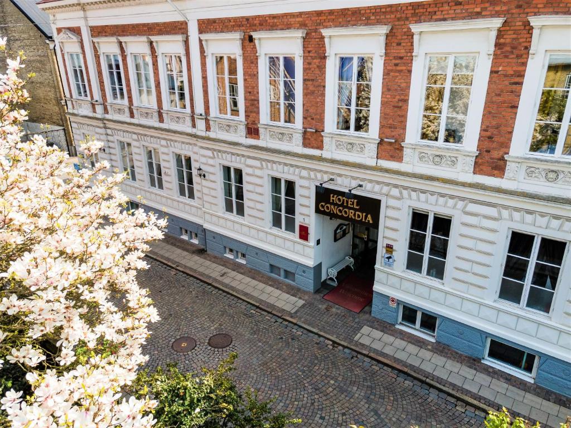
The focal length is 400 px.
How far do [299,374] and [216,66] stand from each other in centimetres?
1087

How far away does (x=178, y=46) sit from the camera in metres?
15.4

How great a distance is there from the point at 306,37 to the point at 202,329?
9.71 metres

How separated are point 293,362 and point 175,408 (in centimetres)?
562

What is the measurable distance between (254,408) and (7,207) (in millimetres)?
4933

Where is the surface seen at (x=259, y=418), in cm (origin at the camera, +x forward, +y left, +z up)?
(679, 45, -348)

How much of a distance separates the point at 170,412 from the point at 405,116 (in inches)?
349

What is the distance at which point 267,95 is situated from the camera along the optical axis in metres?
13.5

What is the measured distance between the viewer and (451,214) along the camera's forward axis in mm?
10586

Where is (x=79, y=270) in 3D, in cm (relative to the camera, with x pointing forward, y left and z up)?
(543, 281, -77)

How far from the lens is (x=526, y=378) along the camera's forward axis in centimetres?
1069

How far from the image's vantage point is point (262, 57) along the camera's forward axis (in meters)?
13.0

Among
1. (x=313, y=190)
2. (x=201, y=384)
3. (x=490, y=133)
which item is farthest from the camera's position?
(x=313, y=190)

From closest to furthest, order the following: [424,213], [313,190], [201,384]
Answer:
[201,384] < [424,213] < [313,190]

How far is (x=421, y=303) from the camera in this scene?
1190cm

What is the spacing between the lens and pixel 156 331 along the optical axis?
12906 millimetres

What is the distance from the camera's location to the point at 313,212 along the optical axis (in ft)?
44.5

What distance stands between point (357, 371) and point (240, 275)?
641 centimetres

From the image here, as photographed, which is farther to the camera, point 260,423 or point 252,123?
point 252,123

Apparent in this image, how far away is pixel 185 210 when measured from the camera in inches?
722

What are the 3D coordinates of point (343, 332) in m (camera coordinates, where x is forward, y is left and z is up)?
(12.65, -1.85, -3.78)

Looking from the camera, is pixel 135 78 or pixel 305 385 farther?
pixel 135 78

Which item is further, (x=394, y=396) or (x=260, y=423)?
(x=394, y=396)
